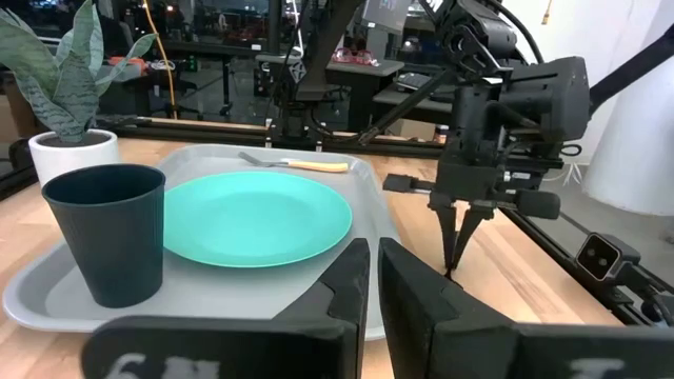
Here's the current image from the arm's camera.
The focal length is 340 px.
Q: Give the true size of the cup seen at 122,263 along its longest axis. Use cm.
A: 12.0
